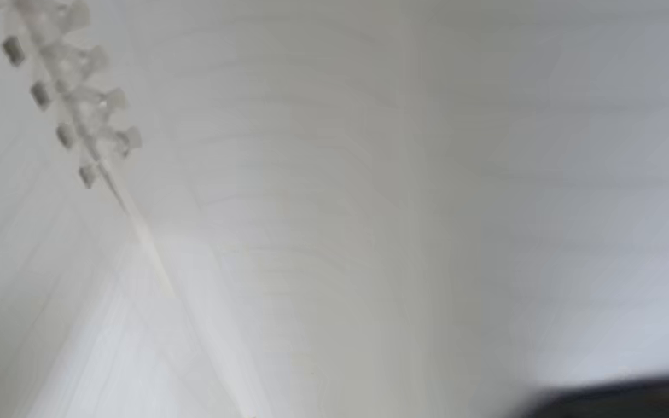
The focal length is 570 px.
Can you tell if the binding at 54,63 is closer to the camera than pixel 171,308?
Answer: yes
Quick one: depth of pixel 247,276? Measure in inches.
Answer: about 5.9 inches
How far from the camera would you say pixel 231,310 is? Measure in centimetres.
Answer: about 15.7 centimetres
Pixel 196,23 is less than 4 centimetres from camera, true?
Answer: no
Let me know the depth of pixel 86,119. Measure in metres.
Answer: about 0.116 metres
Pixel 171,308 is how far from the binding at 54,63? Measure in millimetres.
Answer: about 66 millimetres
